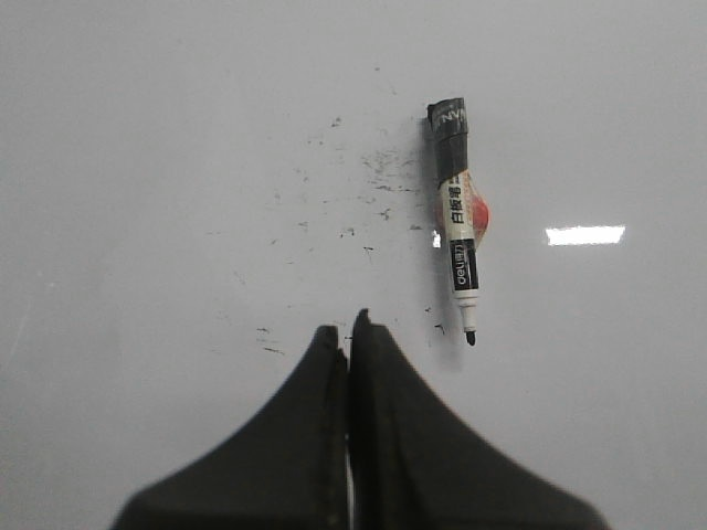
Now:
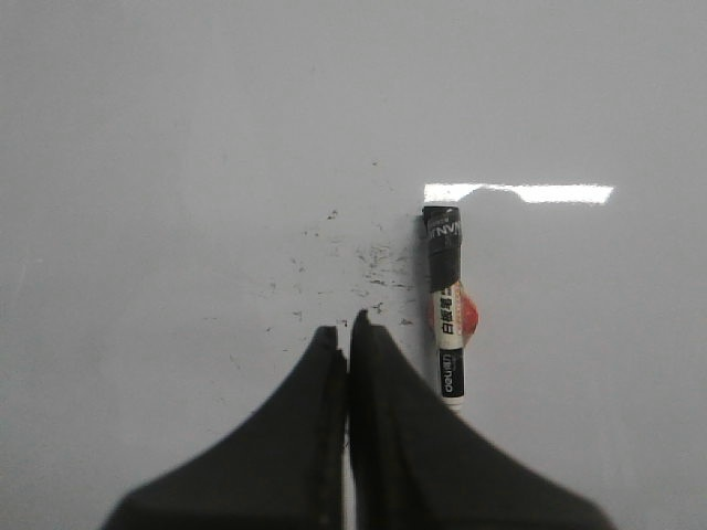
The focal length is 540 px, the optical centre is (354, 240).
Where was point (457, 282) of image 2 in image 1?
[466, 171]
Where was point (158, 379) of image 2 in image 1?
[161, 297]
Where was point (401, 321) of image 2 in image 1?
[410, 227]
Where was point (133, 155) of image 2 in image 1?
[138, 75]
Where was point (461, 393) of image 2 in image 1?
[475, 286]
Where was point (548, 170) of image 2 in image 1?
[553, 65]
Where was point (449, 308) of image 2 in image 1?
[458, 197]
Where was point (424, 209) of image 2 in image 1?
[429, 107]
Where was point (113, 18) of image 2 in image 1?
out of view
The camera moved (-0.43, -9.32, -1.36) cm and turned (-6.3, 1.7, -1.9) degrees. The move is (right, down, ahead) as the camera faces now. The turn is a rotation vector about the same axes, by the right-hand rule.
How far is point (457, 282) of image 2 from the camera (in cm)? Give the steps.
In image 1: (466, 171)
Lens distortion: small
Corrected for the turn = (466, 171) rotated by (6.3, -1.7, 1.9) degrees = (455, 114)
Shift in y = 114 - 282 = -168 px
Pixels from centre = 114 - 240 = -126 px
Depth = (focal length × move down - pixels from centre × move ahead) / shift = (540 × (-9.32) - (-126) × (-1.36)) / (-168) = (-5032.8 - 171.36) / (-168) = -5204.16 / (-168) = 31.0 cm
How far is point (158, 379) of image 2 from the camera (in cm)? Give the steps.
In image 1: (161, 297)
Lens distortion: small
Corrected for the turn = (161, 297) rotated by (6.3, -1.7, 1.9) degrees = (143, 231)
Shift in y = 231 - 379 = -148 px
Pixels from centre = 231 - 240 = -9 px
Depth = (focal length × move down - pixels from centre × move ahead) / shift = (540 × (-9.32) - (-9) × (-1.36)) / (-148) = (-5032.8 - 12.24) / (-148) = -5045.04 / (-148) = 34.1 cm
